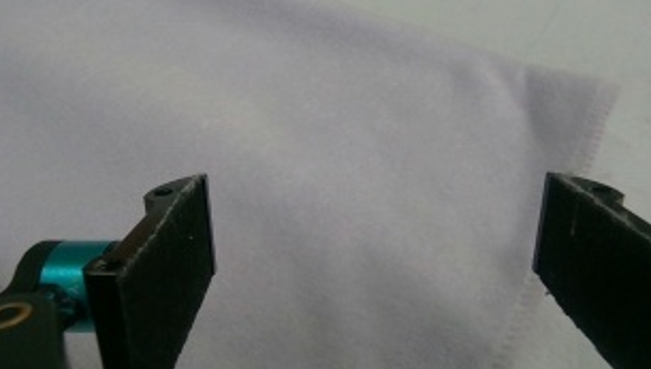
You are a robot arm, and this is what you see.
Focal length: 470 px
Please estimate how far the towel at (227, 143) lies from the point at (470, 120).
10.0 centimetres

How far away from the viewer does the towel at (227, 143) sit?
18.4 centimetres

I want to know how far the point at (417, 259) is from the camera.
15.1 centimetres

I need the depth offset of the point at (287, 79) relative to the point at (485, 252), please.
5.6 centimetres

Which object, the point at (470, 120) or the point at (489, 361), has more distance to the camera?
the point at (470, 120)

Report the depth value at the point at (419, 186).
16.9 centimetres

I'd like the distance from the camera to the point at (295, 265).
14.9 centimetres

I'm wondering how far the point at (419, 186) is from the point at (287, 79).
8.0 centimetres

